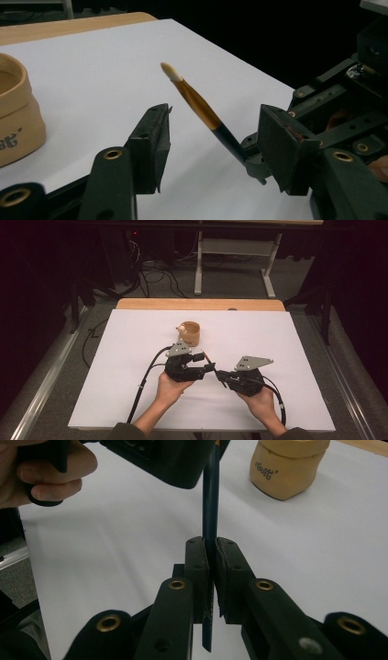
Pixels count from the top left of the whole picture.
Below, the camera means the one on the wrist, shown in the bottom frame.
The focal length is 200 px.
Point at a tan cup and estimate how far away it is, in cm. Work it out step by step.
Position in the image: (286, 468)
Edges: (250, 470), (316, 470)
Apparent size = 316 − 250 = 66 px
True size ≈ 8.0 cm
Distance = focal length × true size / apparent size = 200 × 8.0 / 66 = 24.2 cm
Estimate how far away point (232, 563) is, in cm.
7.8
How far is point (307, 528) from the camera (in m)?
0.229
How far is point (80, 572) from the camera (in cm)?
21.6
